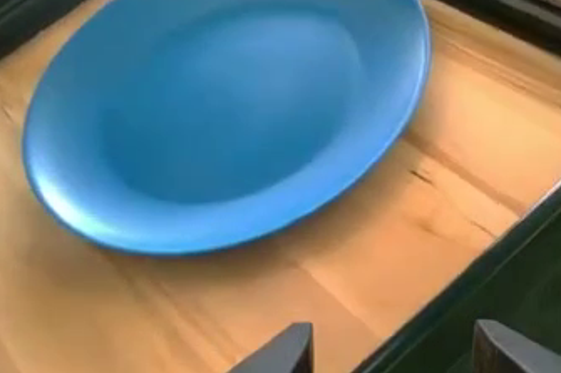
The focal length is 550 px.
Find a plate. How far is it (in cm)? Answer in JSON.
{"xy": [228, 92], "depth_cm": 33.6}
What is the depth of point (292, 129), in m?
0.311
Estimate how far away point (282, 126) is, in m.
0.314
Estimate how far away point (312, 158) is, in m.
0.297
